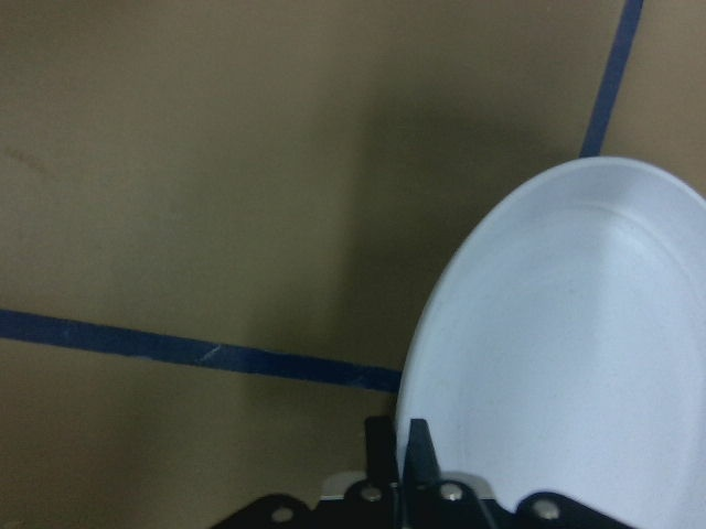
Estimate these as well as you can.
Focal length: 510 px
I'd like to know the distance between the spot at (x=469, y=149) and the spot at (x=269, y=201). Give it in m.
about 0.083 m

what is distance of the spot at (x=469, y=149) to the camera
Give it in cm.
about 20.7 cm

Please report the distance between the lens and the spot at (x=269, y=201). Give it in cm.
about 18.8 cm

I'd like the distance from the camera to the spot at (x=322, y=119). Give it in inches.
about 7.4 in

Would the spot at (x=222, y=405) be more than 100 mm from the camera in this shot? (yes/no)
yes

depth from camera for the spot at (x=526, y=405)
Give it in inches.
about 8.6 in

